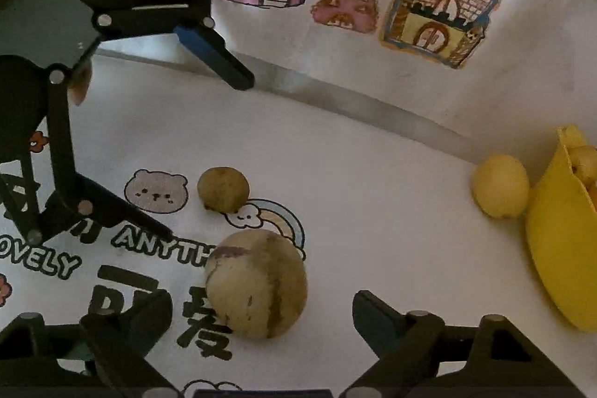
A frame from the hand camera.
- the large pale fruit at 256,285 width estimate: 45 millimetres
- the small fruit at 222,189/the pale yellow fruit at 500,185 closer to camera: the small fruit
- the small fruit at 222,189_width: 31 millimetres
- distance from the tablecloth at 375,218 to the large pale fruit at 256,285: 125 millimetres
